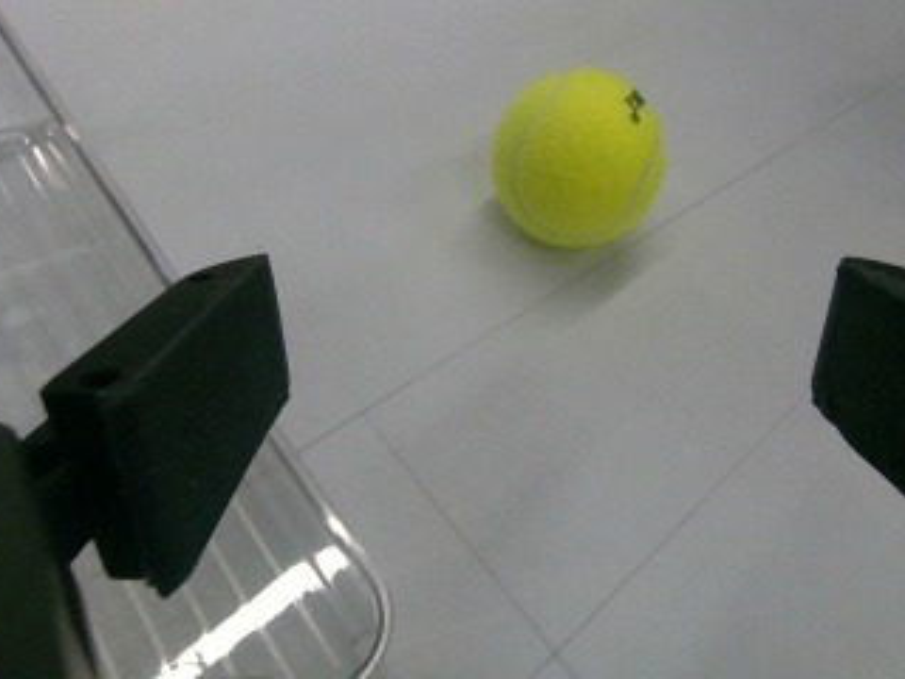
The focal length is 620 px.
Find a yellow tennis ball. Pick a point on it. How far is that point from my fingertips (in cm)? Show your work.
Where the fingertips would meet: at (539, 313), depth ≈ 10.8 cm
Yellow tennis ball: at (581, 154), depth ≈ 20.9 cm
Forward = object depth - fingertip depth = 20.9 - 10.8 = 10.1 cm
Right of the fingertips ≈ 1.9 cm
Down from the fingertips ≈ -5.8 cm
Distance = √(forward² + right² + down²) = √(10.1² + 1.9² + (-5.8)²) = 11.8 cm
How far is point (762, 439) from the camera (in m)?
0.221
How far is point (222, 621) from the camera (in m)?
0.156
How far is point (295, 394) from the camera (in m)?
0.197
